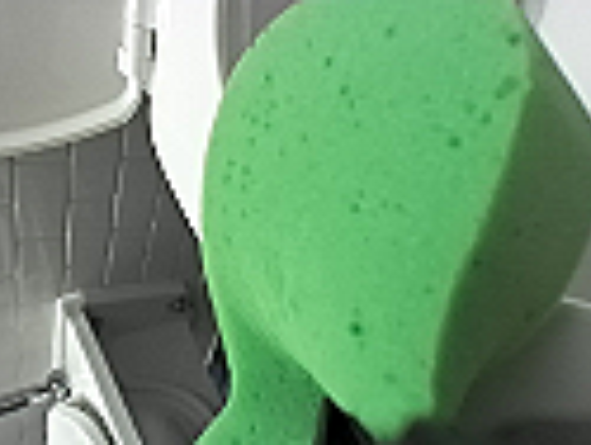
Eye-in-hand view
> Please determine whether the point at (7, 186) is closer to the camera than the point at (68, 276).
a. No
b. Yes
b
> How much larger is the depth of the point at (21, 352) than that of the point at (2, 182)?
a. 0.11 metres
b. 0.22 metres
b
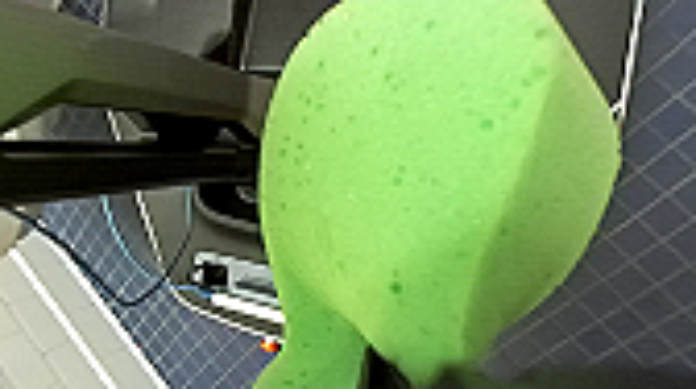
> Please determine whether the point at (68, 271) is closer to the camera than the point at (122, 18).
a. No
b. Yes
a
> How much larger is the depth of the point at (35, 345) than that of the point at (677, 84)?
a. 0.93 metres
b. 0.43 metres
b
